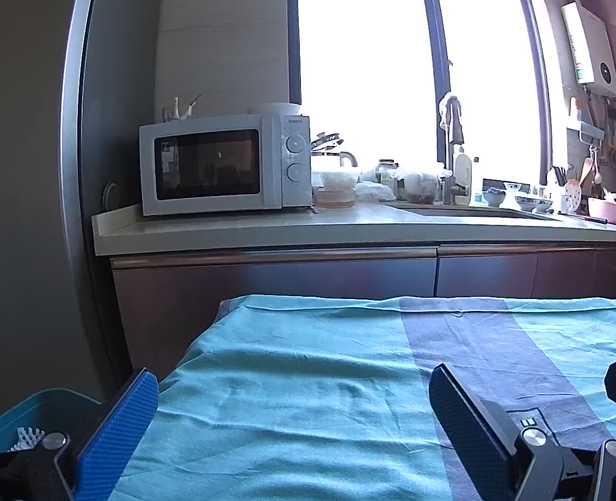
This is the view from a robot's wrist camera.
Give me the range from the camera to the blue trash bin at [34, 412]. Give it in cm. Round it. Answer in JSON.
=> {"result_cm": 27}
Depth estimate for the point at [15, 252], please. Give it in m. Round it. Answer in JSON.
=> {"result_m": 0.49}
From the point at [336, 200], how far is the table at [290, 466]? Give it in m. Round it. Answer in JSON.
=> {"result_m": 0.86}
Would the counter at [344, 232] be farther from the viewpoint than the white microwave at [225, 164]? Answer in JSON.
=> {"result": false}
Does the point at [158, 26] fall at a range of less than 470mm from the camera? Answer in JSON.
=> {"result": false}
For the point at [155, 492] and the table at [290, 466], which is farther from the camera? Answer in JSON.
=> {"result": "table at [290, 466]"}
